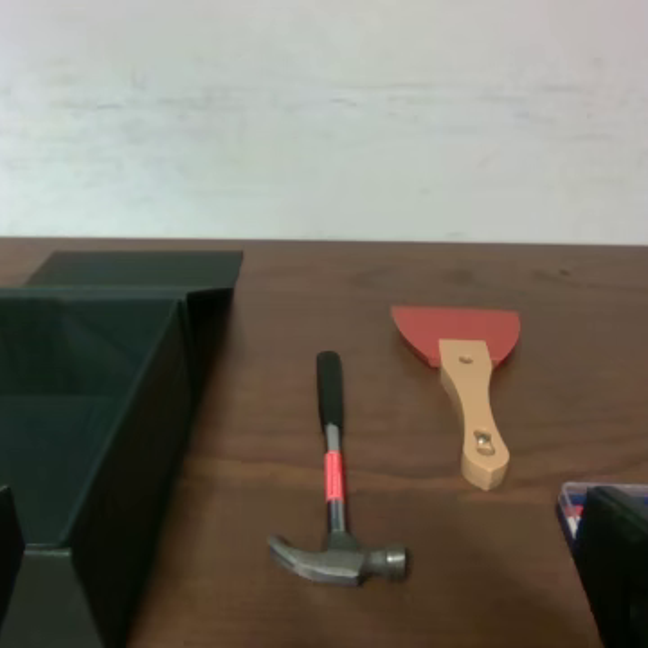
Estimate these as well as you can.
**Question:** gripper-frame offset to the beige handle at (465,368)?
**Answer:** Right: 11.1 cm; down: 11.6 cm; forward: 26.6 cm.

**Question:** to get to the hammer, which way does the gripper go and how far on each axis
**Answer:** Right: 2.3 cm; down: 14.6 cm; forward: 13.0 cm.

